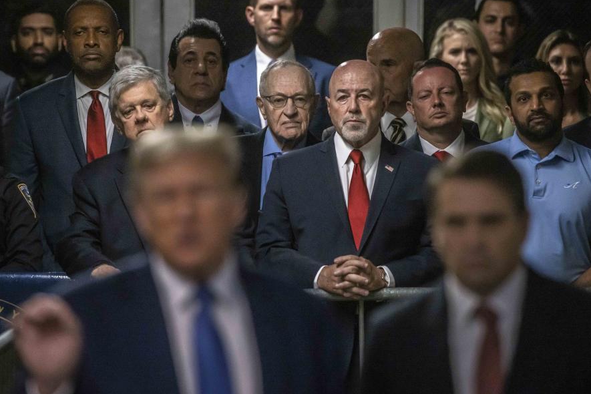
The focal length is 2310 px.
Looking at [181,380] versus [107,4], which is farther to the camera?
[107,4]

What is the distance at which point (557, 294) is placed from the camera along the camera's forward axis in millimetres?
5064

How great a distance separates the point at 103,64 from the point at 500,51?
2.83 m

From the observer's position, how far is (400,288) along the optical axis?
9.35 metres

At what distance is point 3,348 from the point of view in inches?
279

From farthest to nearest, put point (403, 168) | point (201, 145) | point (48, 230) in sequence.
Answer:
point (48, 230), point (403, 168), point (201, 145)

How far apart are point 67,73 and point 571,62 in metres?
3.22

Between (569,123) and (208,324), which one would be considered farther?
(569,123)

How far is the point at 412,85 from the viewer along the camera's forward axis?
1213cm

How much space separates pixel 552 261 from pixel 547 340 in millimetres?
5541

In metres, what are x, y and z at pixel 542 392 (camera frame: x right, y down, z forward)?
(0.53, 0.42, 4.97)

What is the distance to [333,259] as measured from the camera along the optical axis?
10.0 metres

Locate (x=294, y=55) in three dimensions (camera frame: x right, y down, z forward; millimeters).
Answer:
(-4, -893, 14523)

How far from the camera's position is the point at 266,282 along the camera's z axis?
511cm

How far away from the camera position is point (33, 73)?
14.8 metres

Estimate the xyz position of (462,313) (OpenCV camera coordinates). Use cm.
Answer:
(36, 25, 504)

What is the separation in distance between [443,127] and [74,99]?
7.37 ft

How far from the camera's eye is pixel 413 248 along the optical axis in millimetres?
10228

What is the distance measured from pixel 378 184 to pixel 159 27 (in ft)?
20.5

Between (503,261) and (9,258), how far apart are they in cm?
667

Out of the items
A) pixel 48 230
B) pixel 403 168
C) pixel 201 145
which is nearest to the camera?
pixel 201 145

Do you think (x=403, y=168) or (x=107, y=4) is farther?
(x=107, y=4)

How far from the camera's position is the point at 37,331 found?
182 inches
